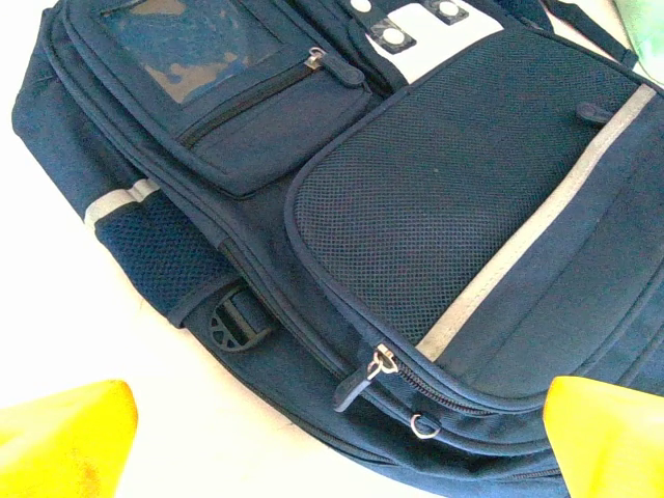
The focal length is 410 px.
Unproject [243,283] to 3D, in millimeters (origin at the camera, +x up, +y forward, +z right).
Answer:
(-20, 226, -49)

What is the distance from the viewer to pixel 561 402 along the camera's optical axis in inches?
3.44

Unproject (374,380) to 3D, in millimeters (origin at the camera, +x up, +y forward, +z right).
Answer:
(-63, 193, 20)

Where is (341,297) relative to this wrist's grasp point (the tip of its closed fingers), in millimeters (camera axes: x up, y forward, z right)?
(14, 82, 2)

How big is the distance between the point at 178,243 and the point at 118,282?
0.061m

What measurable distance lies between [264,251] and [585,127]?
0.202 metres

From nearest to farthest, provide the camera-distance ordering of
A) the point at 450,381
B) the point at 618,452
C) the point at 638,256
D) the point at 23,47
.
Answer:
the point at 618,452 → the point at 450,381 → the point at 638,256 → the point at 23,47

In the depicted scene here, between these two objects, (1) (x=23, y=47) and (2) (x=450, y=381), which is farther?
(1) (x=23, y=47)

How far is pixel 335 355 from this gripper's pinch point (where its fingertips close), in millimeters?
101

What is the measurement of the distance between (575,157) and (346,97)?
5.32 inches

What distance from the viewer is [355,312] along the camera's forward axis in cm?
17.5

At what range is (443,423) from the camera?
0.185 metres

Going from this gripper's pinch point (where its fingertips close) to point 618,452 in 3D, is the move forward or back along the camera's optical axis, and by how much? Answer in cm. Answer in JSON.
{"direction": "back", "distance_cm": 2.3}

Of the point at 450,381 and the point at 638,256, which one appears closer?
the point at 450,381

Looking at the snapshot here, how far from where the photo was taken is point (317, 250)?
187mm

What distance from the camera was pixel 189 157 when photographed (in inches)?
8.25

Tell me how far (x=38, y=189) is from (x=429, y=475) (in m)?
0.296

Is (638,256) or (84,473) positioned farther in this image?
(638,256)

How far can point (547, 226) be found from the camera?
7.99 inches

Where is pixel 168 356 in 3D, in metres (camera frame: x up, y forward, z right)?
(-0.067, 0.251, -0.101)

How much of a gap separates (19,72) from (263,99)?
7.54 inches

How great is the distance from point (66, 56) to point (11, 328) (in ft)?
0.527

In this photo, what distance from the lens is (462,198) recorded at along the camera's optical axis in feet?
0.682

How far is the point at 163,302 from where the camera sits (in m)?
0.223

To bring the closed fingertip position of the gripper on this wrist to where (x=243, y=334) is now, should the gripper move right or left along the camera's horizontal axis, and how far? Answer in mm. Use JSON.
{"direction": "left", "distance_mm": 50}

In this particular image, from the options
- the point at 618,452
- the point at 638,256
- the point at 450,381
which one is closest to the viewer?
the point at 618,452

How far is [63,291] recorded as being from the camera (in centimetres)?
24.8
